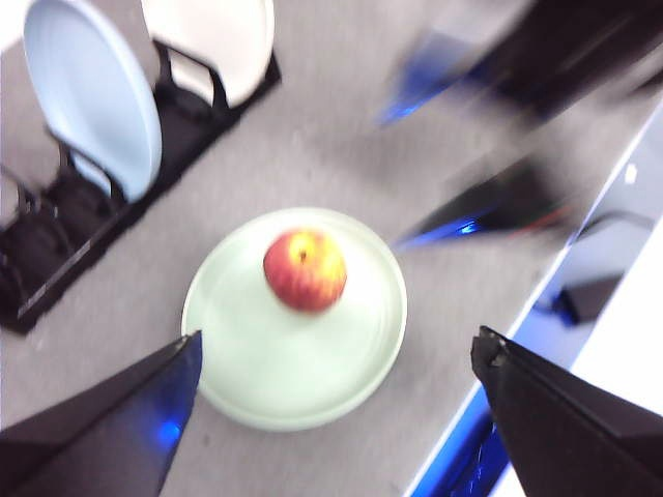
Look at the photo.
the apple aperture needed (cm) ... 7
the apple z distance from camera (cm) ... 38
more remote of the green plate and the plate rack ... plate rack
